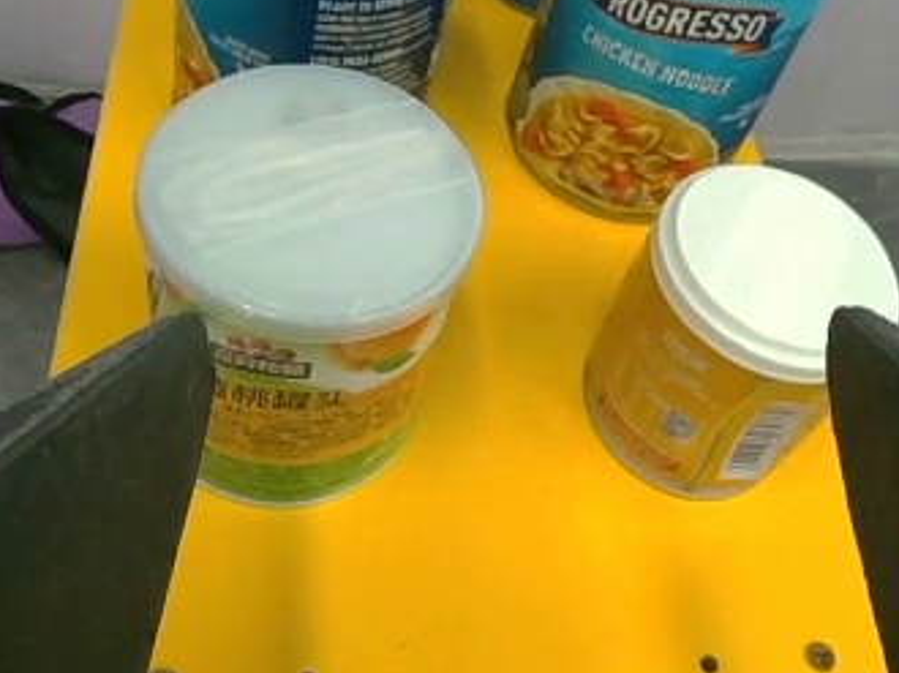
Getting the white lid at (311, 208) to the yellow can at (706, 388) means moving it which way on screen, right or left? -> right
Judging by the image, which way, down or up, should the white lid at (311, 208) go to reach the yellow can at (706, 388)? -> down
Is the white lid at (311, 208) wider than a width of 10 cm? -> no
